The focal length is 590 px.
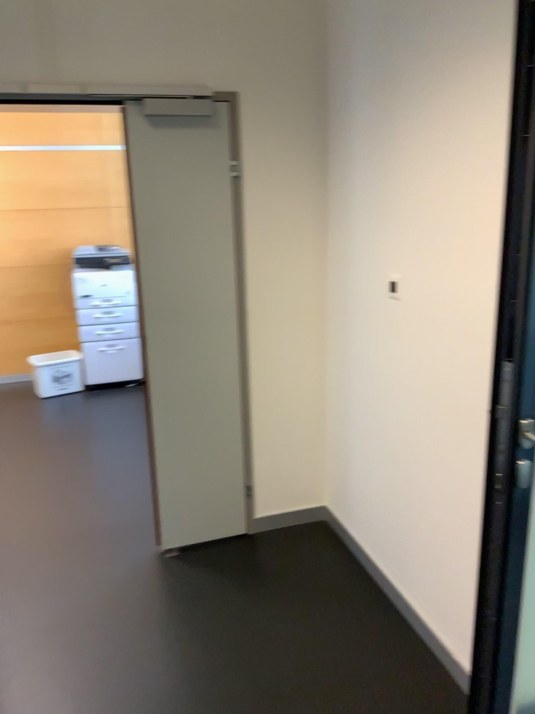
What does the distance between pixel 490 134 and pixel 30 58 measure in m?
1.70

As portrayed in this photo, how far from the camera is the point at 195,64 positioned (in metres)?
2.41

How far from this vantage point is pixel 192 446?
9.12ft

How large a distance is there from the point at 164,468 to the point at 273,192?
135 centimetres

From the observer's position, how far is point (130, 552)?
9.28ft

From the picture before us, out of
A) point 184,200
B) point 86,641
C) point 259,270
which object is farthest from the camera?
point 259,270

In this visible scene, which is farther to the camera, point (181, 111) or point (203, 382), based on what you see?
point (203, 382)

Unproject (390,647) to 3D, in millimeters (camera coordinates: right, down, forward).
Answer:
(450, 1082, 2162)

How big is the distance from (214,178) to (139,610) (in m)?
1.82

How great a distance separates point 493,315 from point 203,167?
142 centimetres

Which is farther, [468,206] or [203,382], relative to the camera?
[203,382]

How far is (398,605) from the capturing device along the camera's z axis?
92.7 inches

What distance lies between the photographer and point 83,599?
2492 millimetres

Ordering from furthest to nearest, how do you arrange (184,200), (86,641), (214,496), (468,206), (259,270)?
(214,496) → (259,270) → (184,200) → (86,641) → (468,206)

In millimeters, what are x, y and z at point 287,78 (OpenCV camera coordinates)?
(88, -1154, 2535)

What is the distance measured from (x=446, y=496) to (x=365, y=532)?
762 millimetres

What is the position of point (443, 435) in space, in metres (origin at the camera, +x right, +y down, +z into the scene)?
(0.57, 0.28, 1.93)

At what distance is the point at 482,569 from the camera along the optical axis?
1517mm

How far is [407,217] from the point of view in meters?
2.02

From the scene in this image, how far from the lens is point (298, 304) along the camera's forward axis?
2793 millimetres

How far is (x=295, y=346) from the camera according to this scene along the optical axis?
2836 millimetres

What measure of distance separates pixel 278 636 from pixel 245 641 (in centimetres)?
13

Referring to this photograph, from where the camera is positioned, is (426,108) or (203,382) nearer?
(426,108)
